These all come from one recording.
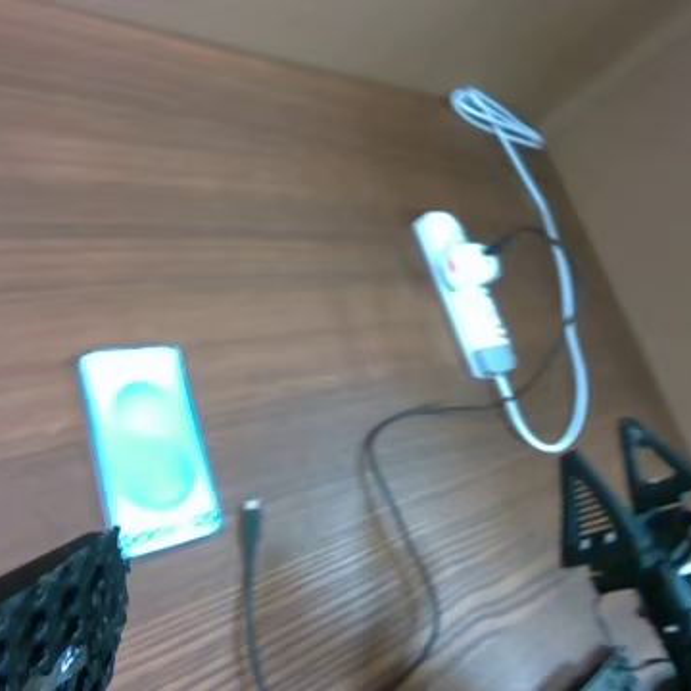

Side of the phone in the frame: left.
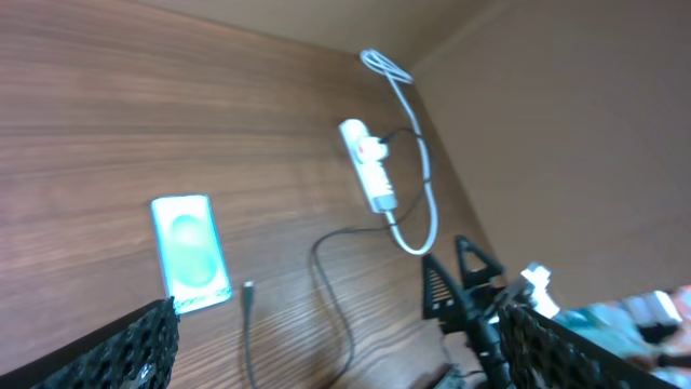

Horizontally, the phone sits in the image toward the left.
